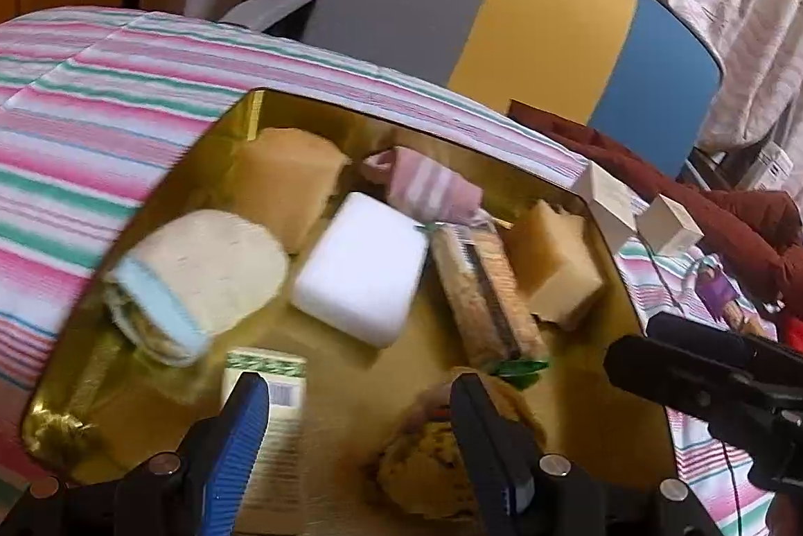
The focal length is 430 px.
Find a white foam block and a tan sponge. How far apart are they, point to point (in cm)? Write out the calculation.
White foam block: pixel (360, 270), depth ≈ 22.1 cm
Tan sponge: pixel (285, 179), depth ≈ 21.5 cm
Difference in the image plane ≈ 6.1 cm
Depth difference = 22.1 − 21.5 = 0.6 cm
Distance = √(difference in the image plane² + depth difference²) = √(6.1² + 0.6²) = 6.1 cm
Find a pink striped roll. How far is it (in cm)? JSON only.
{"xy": [429, 186], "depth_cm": 27.3}
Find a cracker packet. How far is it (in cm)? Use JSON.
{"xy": [486, 296], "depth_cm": 23.3}
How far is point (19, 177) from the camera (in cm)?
21.9
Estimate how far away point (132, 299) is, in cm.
15.3
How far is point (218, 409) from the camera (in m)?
0.174
